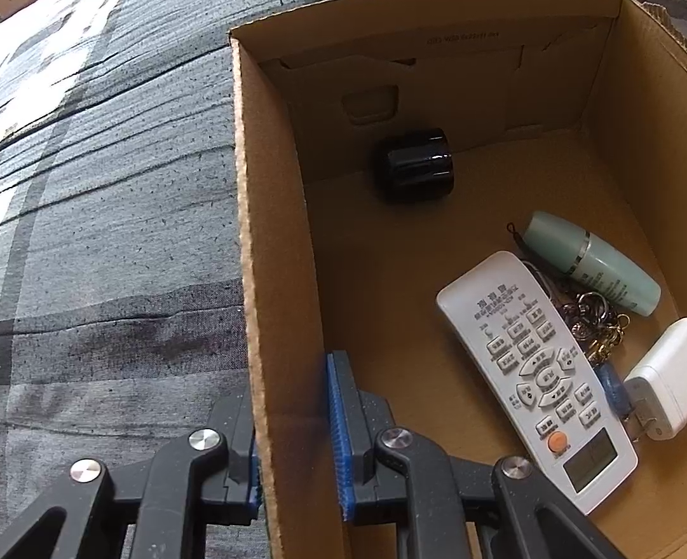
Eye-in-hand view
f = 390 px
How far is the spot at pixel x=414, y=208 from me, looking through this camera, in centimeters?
About 21.8 cm.
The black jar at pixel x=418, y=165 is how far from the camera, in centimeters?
About 19.5 cm.
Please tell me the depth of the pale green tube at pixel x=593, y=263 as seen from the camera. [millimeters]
About 168 mm.
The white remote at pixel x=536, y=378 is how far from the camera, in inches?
About 6.1 in.
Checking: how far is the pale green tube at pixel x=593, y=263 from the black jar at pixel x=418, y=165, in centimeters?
About 10.5 cm.
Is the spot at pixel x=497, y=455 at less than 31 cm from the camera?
Yes.
